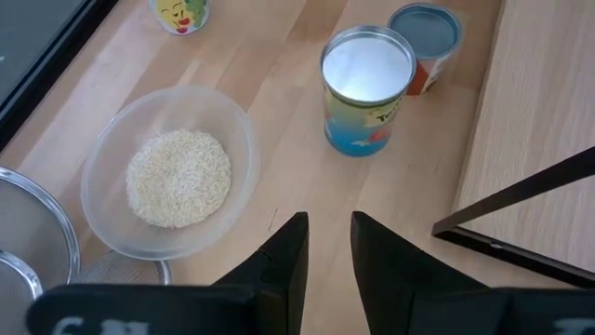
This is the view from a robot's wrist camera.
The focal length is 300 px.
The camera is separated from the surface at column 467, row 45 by 326mm.
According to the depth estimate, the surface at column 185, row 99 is 288mm from the camera.
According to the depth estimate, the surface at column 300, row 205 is 284mm from the camera.
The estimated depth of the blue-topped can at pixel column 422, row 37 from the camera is 272mm.
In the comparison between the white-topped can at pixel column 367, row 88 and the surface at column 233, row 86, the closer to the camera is the white-topped can at pixel column 367, row 88.
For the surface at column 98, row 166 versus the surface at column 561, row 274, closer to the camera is the surface at column 561, row 274.
